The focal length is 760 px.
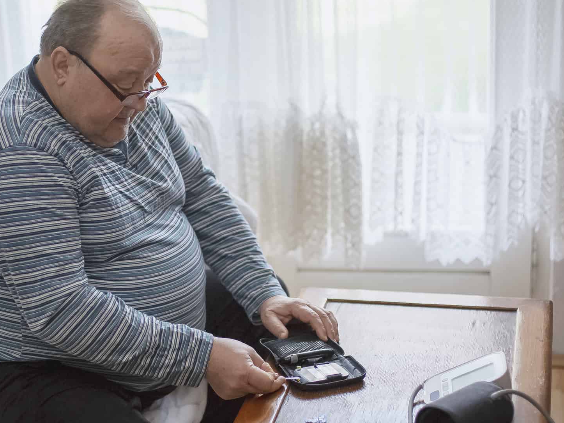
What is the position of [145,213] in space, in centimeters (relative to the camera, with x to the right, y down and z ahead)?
(-23, 0, 127)

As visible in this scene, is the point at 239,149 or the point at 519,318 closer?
the point at 519,318

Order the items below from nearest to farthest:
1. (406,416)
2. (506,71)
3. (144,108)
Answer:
1. (406,416)
2. (144,108)
3. (506,71)

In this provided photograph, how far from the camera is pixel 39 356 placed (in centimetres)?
117

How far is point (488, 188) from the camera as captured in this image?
192 cm

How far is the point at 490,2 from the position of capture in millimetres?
1839

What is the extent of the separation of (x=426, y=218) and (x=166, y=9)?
89cm

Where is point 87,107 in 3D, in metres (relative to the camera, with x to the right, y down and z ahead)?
(-0.30, -0.16, 1.16)

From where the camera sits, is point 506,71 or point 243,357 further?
point 506,71

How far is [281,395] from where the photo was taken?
107 cm

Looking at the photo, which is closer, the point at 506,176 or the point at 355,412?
the point at 355,412

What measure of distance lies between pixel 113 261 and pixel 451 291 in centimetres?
124

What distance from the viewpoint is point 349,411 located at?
103cm

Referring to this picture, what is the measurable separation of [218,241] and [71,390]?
450 mm

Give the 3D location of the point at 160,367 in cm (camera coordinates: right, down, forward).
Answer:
(-18, 23, 113)

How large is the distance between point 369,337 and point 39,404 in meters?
0.53

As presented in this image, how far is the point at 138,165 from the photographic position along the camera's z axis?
1.31m

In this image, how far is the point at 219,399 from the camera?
4.76ft

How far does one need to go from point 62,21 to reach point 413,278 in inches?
53.2

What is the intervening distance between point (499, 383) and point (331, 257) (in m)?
1.21

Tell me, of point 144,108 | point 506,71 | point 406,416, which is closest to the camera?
point 406,416

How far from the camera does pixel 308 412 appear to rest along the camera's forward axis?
1.03 meters

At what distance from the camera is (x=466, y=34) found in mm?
1870
